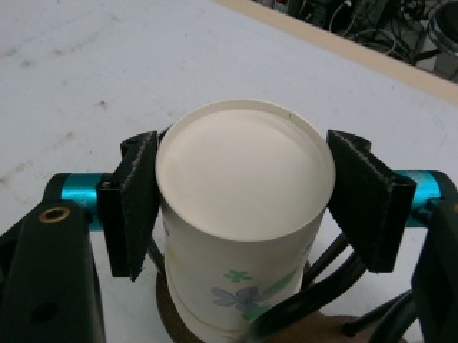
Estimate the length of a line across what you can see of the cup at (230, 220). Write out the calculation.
Physical size ≈ 4.9 cm
Edges: (165, 227), (322, 212)
Size in the image = √((322 - 165)² + (227 - 212)²) = 158 px
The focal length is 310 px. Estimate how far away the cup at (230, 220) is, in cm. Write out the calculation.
Depth = focal length · physical size / size in the image = 310 · 4.9 / 158 = 9.6 cm
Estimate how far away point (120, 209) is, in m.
0.076
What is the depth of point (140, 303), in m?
0.212
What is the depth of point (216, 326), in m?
0.139
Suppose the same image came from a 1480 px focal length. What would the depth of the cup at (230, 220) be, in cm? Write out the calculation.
Depth = focal length · physical size / size in the image = 1480 · 4.9 / 158 = 45.9 cm
